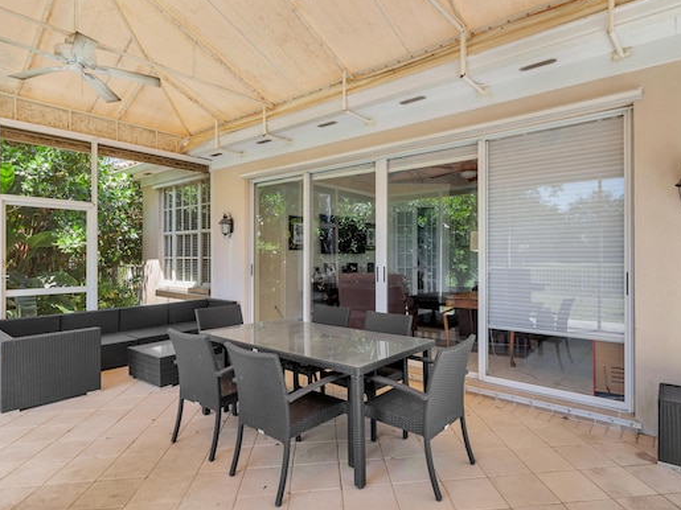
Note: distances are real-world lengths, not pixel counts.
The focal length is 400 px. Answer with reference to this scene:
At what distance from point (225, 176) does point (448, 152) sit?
13.1ft

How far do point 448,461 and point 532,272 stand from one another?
1.90 m

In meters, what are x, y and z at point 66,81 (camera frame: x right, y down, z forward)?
(-3.30, -2.11, 5.10)

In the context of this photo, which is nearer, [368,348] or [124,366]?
[368,348]

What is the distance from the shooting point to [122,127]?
604cm

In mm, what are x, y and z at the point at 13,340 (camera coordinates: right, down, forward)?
(-2862, 751, 3747)

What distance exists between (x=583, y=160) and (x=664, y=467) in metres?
2.40

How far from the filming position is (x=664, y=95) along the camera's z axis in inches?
113

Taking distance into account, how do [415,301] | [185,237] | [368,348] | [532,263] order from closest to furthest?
[368,348], [532,263], [415,301], [185,237]

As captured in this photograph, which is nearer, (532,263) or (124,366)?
(532,263)

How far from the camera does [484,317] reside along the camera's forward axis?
155 inches

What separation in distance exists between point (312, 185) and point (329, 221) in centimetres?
62

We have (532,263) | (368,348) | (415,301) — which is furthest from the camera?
(415,301)

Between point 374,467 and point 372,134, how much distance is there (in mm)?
3566

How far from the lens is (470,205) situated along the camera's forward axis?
161 inches

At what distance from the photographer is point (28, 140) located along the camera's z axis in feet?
17.3

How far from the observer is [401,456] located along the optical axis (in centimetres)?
279

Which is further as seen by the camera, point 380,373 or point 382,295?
point 382,295

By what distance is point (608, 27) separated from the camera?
264cm

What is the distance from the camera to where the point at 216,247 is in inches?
272

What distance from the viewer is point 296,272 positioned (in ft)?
19.5

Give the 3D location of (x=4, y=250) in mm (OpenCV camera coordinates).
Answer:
(-3932, -57, 5012)

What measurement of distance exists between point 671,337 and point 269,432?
9.83 ft
